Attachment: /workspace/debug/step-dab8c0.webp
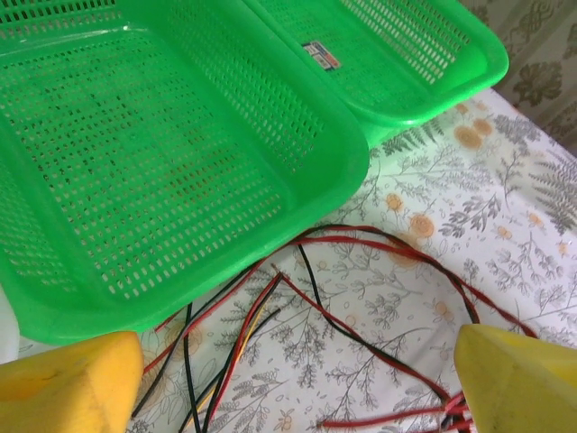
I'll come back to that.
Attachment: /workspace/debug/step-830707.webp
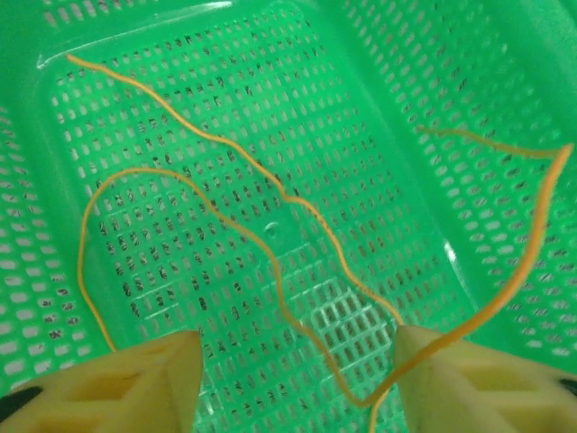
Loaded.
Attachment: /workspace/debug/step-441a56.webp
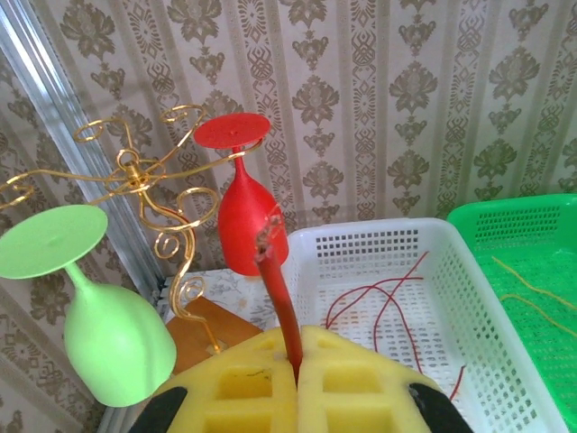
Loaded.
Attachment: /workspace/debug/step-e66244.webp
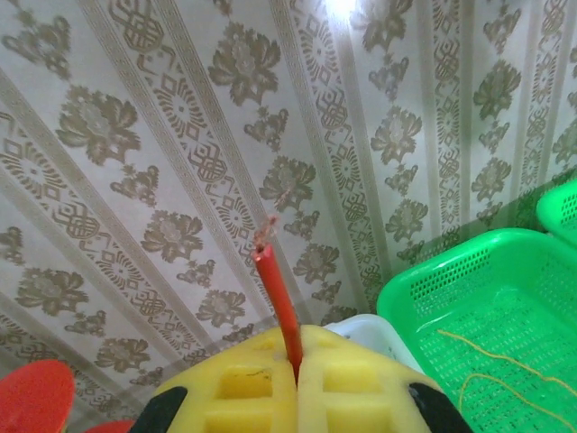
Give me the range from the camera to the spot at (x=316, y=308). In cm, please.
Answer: 53.2 centimetres
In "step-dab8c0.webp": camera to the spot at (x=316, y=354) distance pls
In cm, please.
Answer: 28.4 centimetres
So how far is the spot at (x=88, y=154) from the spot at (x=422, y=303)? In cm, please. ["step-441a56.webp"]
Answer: 56.2 centimetres
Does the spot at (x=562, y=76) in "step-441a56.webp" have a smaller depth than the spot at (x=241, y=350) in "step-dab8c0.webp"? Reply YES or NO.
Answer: NO
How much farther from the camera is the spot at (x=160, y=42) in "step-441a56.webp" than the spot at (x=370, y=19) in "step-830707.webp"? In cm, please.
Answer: 25.4 centimetres
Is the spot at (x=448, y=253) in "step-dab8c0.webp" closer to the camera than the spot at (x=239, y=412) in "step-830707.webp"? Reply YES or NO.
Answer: NO
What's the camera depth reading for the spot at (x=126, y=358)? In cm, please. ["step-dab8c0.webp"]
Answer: 8.6 centimetres
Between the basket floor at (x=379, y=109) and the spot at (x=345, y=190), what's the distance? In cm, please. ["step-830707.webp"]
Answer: 5.8 centimetres
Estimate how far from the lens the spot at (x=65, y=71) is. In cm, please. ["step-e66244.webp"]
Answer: 27.8 centimetres
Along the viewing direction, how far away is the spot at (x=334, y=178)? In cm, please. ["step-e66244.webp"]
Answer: 41.8 centimetres
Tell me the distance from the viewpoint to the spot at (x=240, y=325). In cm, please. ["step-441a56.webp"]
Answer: 54.5 centimetres
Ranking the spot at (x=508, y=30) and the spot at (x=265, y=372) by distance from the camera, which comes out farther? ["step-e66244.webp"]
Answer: the spot at (x=508, y=30)
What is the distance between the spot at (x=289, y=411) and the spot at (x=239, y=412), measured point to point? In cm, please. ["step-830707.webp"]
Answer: 2.6 centimetres
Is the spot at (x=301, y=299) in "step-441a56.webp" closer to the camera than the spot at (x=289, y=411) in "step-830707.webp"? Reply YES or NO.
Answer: NO
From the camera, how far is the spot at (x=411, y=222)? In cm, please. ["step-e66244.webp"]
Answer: 50.0 centimetres
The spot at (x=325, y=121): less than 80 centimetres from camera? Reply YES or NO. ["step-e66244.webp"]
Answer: YES
